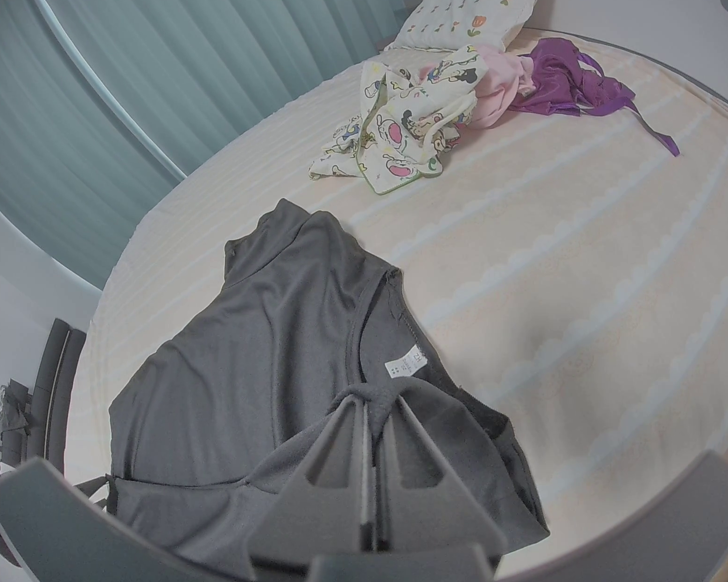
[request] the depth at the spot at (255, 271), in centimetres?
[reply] 30.0 centimetres
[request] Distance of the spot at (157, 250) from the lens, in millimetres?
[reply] 601 millimetres
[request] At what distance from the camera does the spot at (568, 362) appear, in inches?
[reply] 5.5 inches
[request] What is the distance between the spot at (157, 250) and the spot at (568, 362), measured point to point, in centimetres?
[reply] 92.6 centimetres
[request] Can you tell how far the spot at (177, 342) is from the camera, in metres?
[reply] 0.306 metres
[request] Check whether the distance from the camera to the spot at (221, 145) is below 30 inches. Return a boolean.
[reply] false
